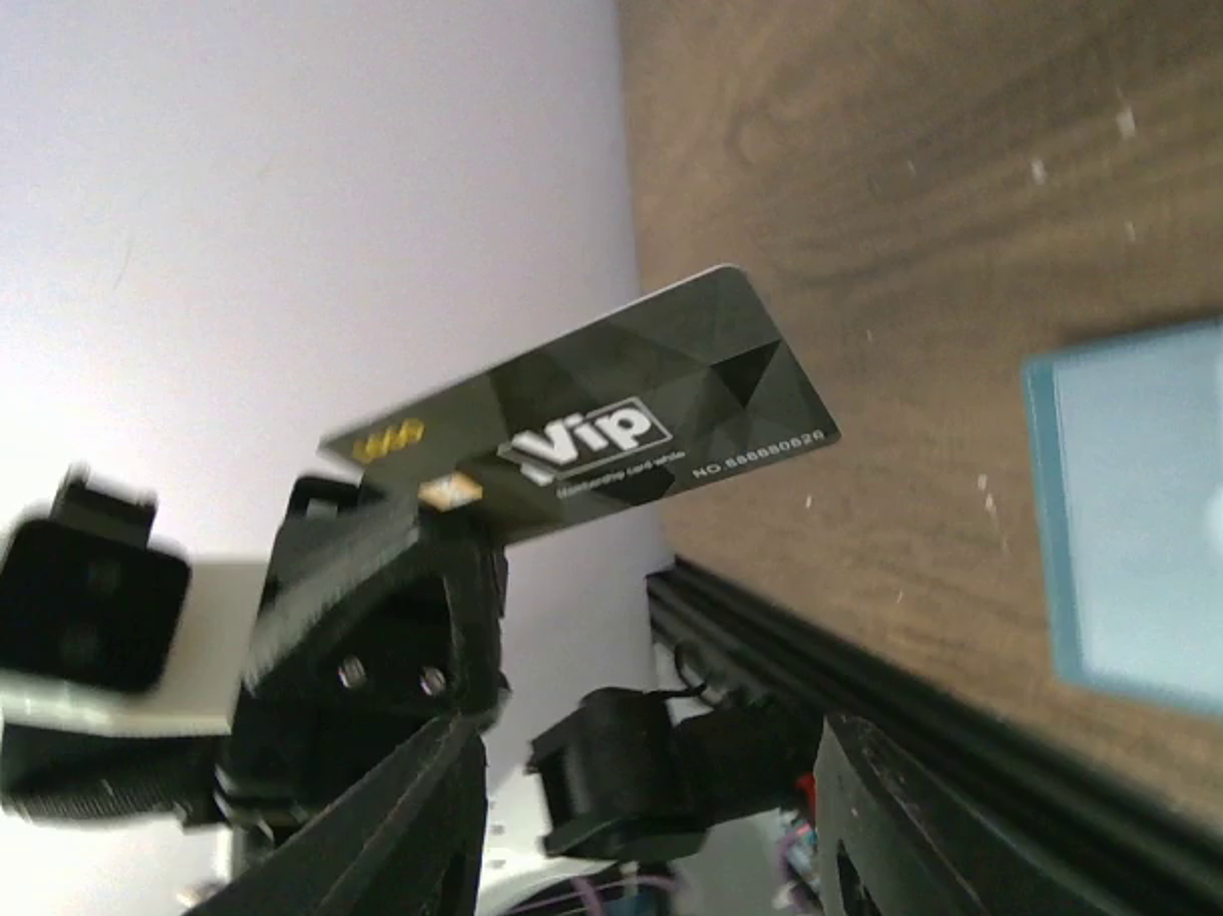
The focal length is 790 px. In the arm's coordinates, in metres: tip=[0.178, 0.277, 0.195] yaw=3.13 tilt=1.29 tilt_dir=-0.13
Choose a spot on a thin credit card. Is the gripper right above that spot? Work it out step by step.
Thin credit card: at (679, 392)
Where the gripper would land: right of the picture
Offset right in the picture: about -0.049 m
Offset up in the picture: about 0.035 m
Picture right, in the arm's axes = (cos(yaw), sin(yaw)) = (cos(3.13), sin(3.13)) = (-1.000, 0.012)
Picture up, in the arm's axes = (-sin(yaw), cos(yaw)) = (-0.012, -1.000)
Move = offset right * picture right + offset up * picture up = -0.049 * (-1.000, 0.012) + 0.035 * (-0.012, -1.000) = (0.049, -0.036) m
New position = tip + move = (0.178, 0.277) + (0.049, -0.036) = (0.227, 0.241) m
Distance to move = sqrt(0.049^2 + (-0.036)^2) = 0.061 m
Lined up (within 0.02 m)? 0.061 >= 0.02, so no
